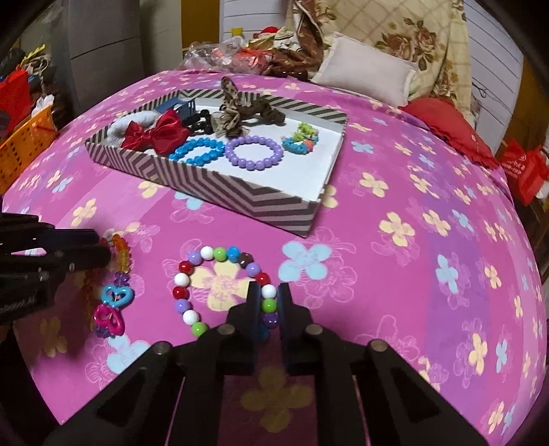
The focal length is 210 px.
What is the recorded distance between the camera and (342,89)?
0.66m

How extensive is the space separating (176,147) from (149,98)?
42.0cm

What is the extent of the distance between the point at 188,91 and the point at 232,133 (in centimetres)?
20.9

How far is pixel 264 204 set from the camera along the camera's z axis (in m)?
0.15

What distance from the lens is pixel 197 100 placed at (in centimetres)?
33.4

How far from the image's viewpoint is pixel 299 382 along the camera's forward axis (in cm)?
9.6

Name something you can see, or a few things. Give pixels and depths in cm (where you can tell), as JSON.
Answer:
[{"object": "orange basket", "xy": [24, 147]}, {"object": "red pillow", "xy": [446, 120]}, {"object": "multicolour bead bracelet", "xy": [205, 260]}, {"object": "blue bead bracelet", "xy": [197, 152]}, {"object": "striped box", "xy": [219, 197], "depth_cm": 16.4}, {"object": "purple bead bracelet", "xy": [254, 152]}]

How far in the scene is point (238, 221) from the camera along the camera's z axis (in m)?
0.17

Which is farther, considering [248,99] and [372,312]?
[248,99]

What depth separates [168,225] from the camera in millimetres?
161

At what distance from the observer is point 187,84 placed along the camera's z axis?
516 mm

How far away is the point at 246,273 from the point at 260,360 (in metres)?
0.06

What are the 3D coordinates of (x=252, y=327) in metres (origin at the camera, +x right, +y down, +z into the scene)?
(-0.005, 0.039, 0.082)

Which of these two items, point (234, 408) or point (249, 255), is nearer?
point (234, 408)

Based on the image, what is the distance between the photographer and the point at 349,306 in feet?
0.41

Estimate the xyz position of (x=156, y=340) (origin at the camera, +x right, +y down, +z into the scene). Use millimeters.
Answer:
(-67, 65, 105)
